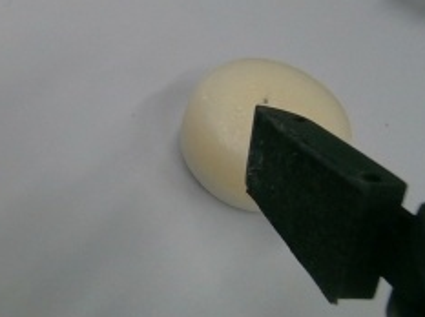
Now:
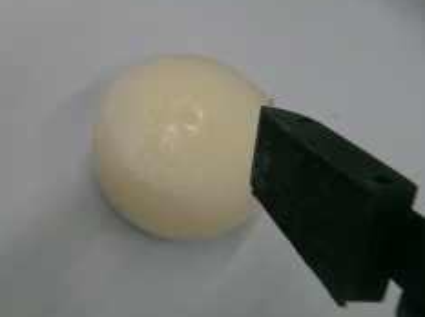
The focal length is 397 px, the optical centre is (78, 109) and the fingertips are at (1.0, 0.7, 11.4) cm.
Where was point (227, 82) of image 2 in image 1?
[305, 81]
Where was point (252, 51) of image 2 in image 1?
[316, 65]
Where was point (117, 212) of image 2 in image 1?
[204, 188]
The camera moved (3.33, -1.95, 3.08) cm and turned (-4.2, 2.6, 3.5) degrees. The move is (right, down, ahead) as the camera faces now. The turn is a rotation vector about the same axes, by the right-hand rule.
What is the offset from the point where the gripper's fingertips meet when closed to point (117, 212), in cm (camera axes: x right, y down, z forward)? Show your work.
Same point in image 1: (204, 188)
Lens distortion: small
With the camera's turn undone = (204, 188) rotated by (4.2, -2.6, -3.5) degrees = (187, 150)
Disparity in x = 187 - 117 = 70 px
Pixels from centre = 187 - 78 = 109 px
Depth = (focal length * move right - pixels from centre * move ahead) / disparity = (397 * 3.33 - 109 * 3.08) / 70 = (1322.01 - 335.72) / 70 = 986.29 / 70 = 14.1 cm
Right of the camera = (x - centre x) * depth / focal length = (117 - 78) * 14.1 / 397 = 1.4 cm
Down from the camera = (y - centre y) * depth / focal length = (212 - 109) * 14.1 / 397 = 3.7 cm
From the fingertips = (right, down, depth) - fingertips = (1.4, 3.7, 14.1) - (1.0, 0.7, 11.4) = (0.4, 3.0, 2.7) cm
Would the fingertips close on that exact spot? no
